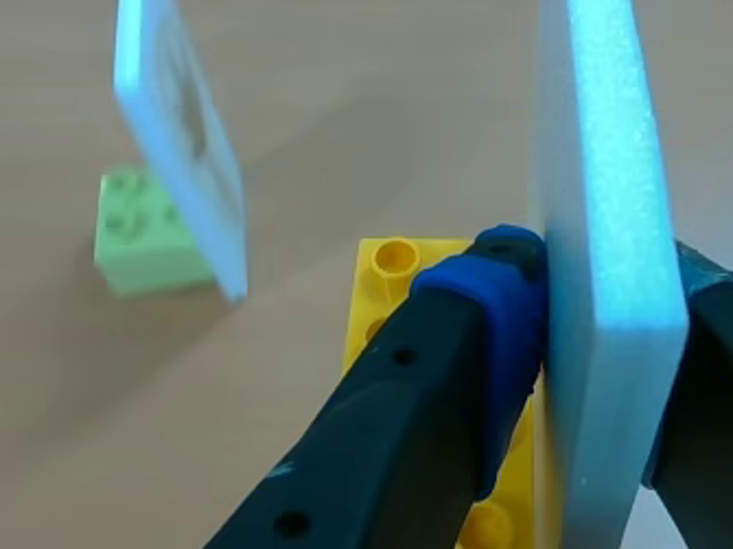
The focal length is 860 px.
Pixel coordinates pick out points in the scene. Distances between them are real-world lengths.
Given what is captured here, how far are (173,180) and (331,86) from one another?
0.121m

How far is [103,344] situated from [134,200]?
41 millimetres

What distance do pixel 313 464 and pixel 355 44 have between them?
26.6cm

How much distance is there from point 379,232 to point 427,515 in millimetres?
186

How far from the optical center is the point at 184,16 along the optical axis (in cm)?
33.9

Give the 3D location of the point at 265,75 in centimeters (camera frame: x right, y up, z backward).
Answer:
(-3.5, 7.2, -31.5)

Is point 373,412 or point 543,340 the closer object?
point 373,412

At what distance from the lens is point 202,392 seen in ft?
0.792

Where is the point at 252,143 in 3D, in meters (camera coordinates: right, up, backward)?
(-0.037, 0.044, -0.296)

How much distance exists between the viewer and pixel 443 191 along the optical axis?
27.6 centimetres

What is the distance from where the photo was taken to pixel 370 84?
1.013 feet

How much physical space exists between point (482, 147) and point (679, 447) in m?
0.198

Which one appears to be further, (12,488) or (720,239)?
(720,239)

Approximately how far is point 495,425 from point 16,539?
0.518 feet

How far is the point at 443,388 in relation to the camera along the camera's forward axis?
87mm

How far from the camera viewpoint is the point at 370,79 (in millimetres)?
310

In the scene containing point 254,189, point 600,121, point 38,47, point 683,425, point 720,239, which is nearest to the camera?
point 600,121

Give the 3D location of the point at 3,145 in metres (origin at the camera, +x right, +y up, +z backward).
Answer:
(-0.119, 0.043, -0.303)

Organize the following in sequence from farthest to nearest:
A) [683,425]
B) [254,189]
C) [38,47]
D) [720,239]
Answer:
1. [38,47]
2. [254,189]
3. [720,239]
4. [683,425]

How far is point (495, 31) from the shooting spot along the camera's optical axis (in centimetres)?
32.1

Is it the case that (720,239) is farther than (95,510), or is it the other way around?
(720,239)

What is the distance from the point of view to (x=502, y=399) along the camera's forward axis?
0.106 metres

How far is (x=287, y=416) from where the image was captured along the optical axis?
23.4cm
